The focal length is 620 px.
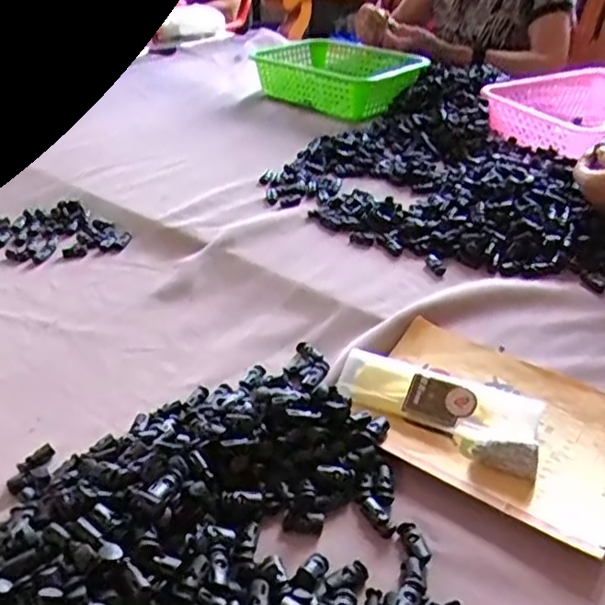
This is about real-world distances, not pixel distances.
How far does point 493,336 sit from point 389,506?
210mm

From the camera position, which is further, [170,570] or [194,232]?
[194,232]

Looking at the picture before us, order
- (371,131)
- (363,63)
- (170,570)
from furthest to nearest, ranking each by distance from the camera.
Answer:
(363,63) → (371,131) → (170,570)

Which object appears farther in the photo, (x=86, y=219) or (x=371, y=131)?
(x=371, y=131)

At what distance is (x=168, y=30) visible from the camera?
1.61 m

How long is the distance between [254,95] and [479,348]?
2.687ft

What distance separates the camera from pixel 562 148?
855 millimetres

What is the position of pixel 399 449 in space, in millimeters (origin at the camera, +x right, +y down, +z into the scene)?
(71, 108, 458)

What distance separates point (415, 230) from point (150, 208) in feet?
1.11

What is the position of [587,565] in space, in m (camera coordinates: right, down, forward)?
(0.174, 0.161, 0.382)

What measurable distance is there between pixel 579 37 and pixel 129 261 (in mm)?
1943

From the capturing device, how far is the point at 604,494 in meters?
0.43

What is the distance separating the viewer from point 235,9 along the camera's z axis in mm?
1893

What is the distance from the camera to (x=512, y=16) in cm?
128.3

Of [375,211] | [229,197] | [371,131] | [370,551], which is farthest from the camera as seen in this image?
[371,131]

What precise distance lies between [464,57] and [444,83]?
0.20m

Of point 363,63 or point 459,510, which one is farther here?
point 363,63

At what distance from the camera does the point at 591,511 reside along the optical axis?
1.359 ft

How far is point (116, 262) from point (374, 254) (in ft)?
0.97

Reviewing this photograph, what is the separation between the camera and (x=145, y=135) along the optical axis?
111.6 cm

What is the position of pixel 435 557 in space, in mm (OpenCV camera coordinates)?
(85, 164, 400)

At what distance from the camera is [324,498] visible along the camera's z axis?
42.6 cm

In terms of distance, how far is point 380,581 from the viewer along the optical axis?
38.5 centimetres
